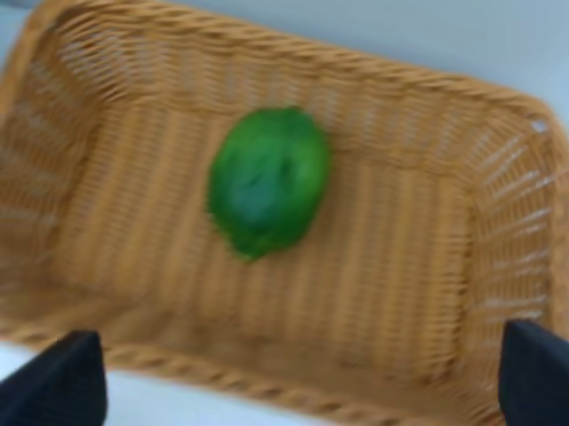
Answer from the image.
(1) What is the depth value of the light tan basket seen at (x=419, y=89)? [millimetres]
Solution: Approx. 298 millimetres.
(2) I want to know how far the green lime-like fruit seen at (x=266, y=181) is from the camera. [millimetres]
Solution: Approx. 261 millimetres.
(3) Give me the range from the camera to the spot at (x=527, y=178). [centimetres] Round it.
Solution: Approx. 30 centimetres.
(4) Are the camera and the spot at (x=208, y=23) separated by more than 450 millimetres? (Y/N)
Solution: N.
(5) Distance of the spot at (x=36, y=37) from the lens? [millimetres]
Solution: Approx. 279 millimetres.
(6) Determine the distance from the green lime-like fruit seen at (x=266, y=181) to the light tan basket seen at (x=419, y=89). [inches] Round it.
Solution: Approx. 4 inches.
